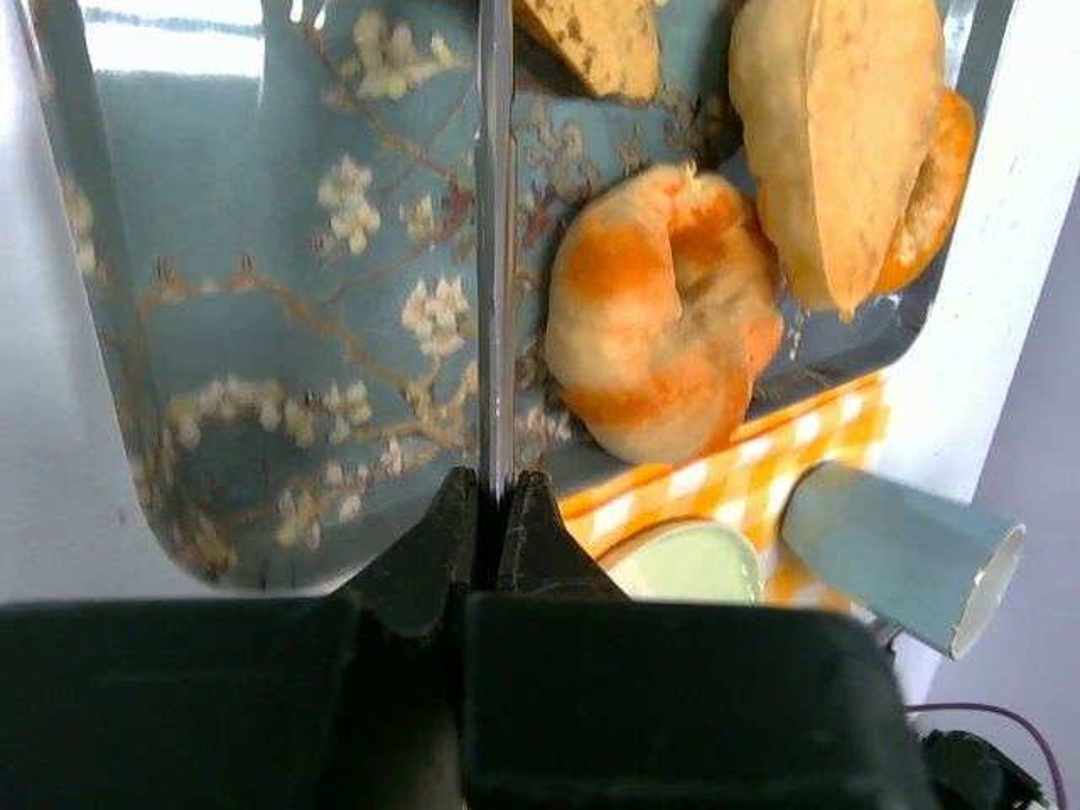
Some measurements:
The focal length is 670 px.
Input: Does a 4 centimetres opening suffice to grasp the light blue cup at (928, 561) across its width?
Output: No
